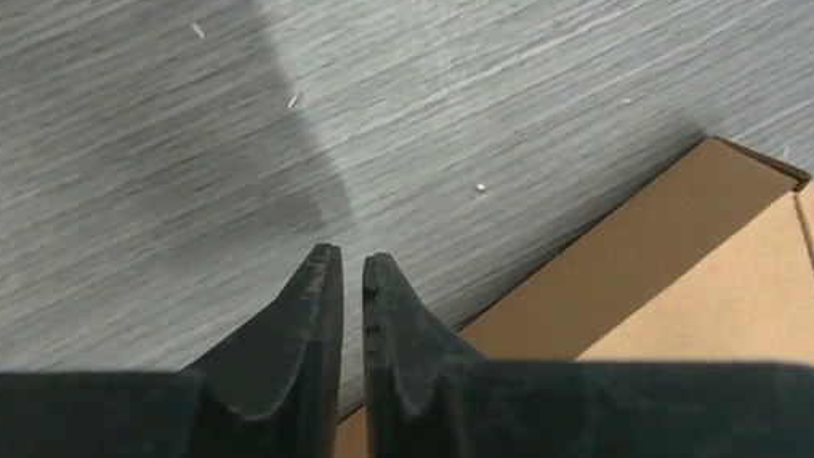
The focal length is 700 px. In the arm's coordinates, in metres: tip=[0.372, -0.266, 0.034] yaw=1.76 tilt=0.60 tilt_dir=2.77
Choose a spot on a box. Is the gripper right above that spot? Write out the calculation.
Box: at (697, 279)
Going straight down, the gripper lands at: (327, 229)
Gap right in the picture ≈ 0.084 m
Gap up in the picture ≈ -0.013 m
Picture right, in the arm's axes = (cos(yaw), sin(yaw)) = (cos(1.76), sin(1.76)) = (-0.188, 0.982)
Picture up, in the arm's axes = (-sin(yaw), cos(yaw)) = (-0.982, -0.188)
Move = gap right · picture right + gap up · picture up = 0.084 · (-0.188, 0.982) + (-0.013) · (-0.982, -0.188) = (-0.003, 0.085) m
Target = tip + move = (0.372, -0.266) + (-0.003, 0.085) = (0.369, -0.181) m
Distance to move = √((-0.003)² + 0.085²) = 0.085 m
Lined up (within 0.02 m)? 0.085 ≥ 0.02, so no
